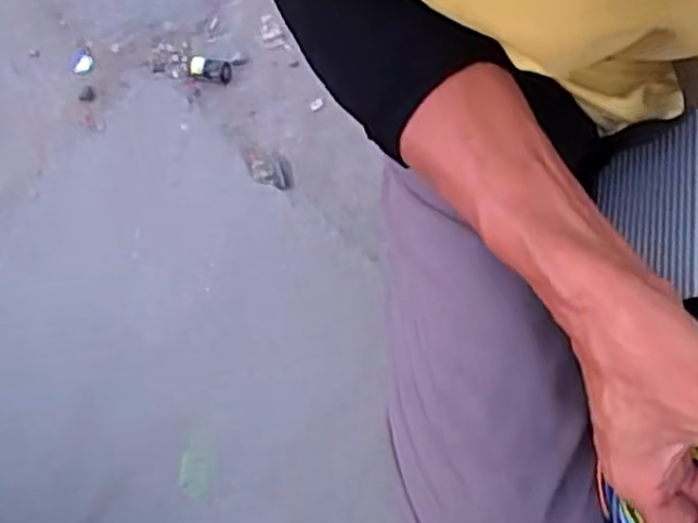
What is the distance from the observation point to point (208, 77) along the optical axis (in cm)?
97.4

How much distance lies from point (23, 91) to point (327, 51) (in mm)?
676

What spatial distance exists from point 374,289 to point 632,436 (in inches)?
22.24

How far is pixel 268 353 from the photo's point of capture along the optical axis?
0.922 metres

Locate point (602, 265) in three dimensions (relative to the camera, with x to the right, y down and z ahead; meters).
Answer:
(0.116, 0.002, 0.362)

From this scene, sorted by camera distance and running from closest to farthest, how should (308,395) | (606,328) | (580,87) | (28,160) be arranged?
(606,328) → (580,87) → (308,395) → (28,160)

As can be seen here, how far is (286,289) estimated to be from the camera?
933 millimetres

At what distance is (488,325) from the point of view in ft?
1.503

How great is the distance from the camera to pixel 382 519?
868 millimetres

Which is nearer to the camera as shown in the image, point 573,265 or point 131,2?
point 573,265

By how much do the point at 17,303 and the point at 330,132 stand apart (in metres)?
0.396

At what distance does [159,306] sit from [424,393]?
0.525m

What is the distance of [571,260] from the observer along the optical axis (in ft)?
1.210

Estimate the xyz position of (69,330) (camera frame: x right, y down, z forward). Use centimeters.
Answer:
(-30.3, 7.8, 96.0)

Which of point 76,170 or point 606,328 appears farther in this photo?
point 76,170

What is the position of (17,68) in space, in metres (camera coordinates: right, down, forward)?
(-0.381, -0.227, 1.028)

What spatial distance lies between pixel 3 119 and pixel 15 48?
0.089 metres

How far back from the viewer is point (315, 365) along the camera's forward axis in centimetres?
91.3

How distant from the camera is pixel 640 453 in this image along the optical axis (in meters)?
0.352

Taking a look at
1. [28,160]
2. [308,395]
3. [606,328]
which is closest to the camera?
[606,328]

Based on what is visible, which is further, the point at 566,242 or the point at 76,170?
the point at 76,170

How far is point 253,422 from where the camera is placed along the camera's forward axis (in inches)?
35.84

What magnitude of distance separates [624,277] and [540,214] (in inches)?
2.08
